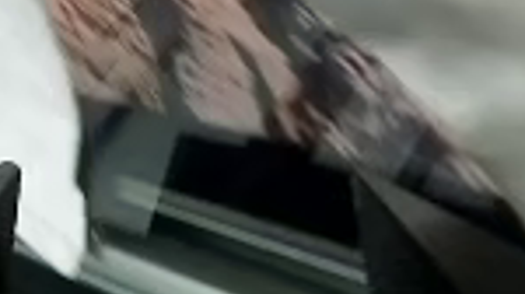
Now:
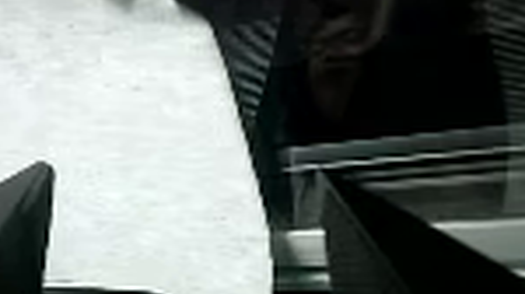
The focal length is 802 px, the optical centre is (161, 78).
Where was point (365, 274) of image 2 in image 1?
on the gripper
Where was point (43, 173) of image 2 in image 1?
on the gripper
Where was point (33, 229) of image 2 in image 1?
on the gripper
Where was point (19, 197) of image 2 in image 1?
on the gripper
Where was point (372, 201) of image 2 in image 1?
on the gripper
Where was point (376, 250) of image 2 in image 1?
on the gripper
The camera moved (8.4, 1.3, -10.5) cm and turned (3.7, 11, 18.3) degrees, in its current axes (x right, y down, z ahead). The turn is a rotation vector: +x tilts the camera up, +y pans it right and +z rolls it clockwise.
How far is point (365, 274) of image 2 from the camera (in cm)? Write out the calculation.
Same point in image 1: it moves with the camera, so can't triangulate
Depth by eye ≈ 13.4 cm
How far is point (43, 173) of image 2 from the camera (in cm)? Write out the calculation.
Same point in image 1: it moves with the camera, so can't triangulate
Depth by eye ≈ 15.8 cm
